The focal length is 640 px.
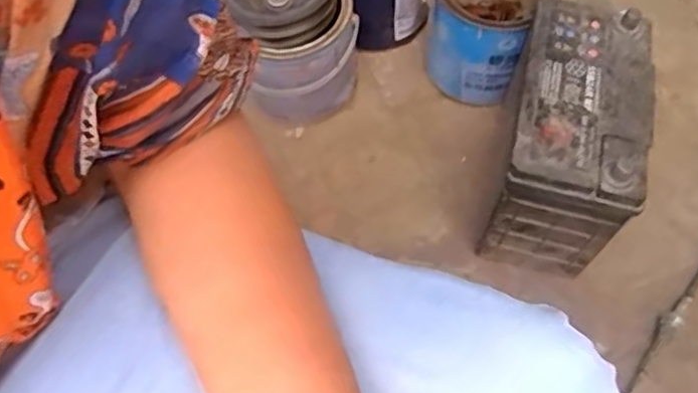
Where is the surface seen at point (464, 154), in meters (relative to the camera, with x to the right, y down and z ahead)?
(0.151, -0.057, 0.830)

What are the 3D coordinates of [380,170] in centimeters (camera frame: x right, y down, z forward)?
(4.3, -3.7, 85.4)

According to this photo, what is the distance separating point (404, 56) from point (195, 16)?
63.9cm

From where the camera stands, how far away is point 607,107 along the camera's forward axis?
61.5 cm

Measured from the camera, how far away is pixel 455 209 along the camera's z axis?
31.47 inches

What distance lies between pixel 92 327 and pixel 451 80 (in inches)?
23.75

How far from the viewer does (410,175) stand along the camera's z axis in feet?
2.750

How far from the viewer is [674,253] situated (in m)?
0.753

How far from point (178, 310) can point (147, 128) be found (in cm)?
9.0

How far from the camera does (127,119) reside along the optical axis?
0.991 feet

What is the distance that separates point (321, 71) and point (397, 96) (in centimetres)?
15.8

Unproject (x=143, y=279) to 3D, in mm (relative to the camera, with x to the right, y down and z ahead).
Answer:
(-112, 44, 360)

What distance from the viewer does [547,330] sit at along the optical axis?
0.304 m

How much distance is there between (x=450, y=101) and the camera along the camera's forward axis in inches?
34.68

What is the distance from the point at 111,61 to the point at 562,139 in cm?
45.2

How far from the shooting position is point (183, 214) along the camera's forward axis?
1.075ft

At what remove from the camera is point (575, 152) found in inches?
23.30

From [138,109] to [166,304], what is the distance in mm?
99
